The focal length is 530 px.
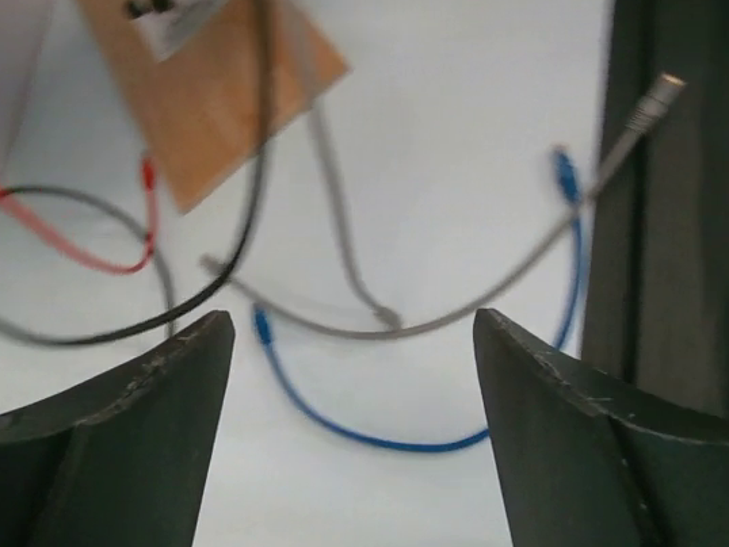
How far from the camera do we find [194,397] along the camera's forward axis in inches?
4.59

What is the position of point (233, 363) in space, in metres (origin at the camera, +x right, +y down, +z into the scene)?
(-0.117, 0.081, 0.475)

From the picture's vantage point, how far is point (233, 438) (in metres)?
0.459

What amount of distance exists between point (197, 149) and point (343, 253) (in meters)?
0.201

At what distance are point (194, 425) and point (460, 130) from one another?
378 mm

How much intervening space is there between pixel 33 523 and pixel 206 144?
50.9 centimetres

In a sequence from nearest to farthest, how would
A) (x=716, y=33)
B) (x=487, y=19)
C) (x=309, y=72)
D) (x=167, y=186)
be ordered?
(x=716, y=33) < (x=487, y=19) < (x=309, y=72) < (x=167, y=186)

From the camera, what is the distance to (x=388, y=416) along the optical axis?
1.354 feet

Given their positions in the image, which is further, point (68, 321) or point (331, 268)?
point (68, 321)

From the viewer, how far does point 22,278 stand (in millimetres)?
601

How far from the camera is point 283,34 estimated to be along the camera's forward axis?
525 mm

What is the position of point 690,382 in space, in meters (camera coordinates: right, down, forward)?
(0.208, 0.070, 0.339)

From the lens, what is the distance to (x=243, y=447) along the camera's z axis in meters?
0.453

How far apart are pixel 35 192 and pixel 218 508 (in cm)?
43.8

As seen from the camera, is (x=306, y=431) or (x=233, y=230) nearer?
(x=306, y=431)

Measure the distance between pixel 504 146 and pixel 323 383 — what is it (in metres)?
0.243

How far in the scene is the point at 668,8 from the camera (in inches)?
15.55

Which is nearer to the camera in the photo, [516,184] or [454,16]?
[516,184]

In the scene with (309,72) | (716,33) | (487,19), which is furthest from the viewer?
(309,72)

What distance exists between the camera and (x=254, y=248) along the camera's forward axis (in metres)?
0.492

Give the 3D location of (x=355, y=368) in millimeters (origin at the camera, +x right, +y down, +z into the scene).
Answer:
(-7, 77, 431)

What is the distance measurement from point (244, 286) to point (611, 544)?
0.438 meters

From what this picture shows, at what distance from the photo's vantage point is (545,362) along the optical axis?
10.5 centimetres
